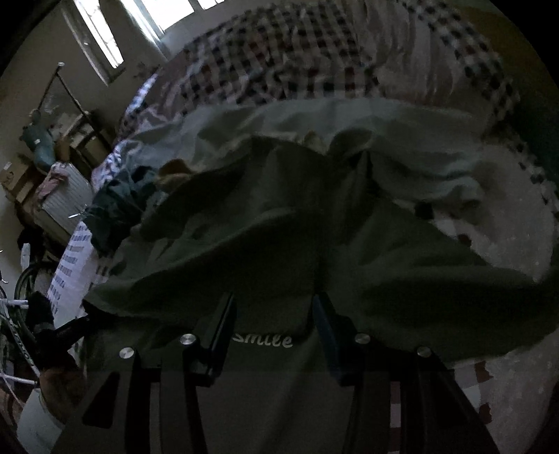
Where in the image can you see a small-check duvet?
[314,59]

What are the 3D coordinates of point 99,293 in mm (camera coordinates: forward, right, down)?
(237, -266, 76)

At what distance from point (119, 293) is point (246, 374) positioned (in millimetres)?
193

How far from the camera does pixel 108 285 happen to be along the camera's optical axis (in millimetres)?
232

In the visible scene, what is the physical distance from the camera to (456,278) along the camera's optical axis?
13.6cm

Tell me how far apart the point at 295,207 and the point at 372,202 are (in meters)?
0.098

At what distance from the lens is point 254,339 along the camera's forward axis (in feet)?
0.607

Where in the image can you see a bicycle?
(21, 307)

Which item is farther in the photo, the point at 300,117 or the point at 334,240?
the point at 300,117

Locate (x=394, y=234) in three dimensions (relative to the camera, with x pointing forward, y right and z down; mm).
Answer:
(216, 134, -9)

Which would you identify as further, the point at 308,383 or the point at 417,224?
the point at 417,224

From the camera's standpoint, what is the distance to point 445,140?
21.4 centimetres

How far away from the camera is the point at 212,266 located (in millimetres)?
209

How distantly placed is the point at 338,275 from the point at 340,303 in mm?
29

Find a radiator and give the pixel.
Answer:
(66, 206)

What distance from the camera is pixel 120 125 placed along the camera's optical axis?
760 millimetres

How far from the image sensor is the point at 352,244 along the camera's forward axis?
0.218 metres

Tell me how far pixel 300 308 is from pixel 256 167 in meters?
0.172

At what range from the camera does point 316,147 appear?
0.903 ft

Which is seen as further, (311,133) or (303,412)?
(311,133)
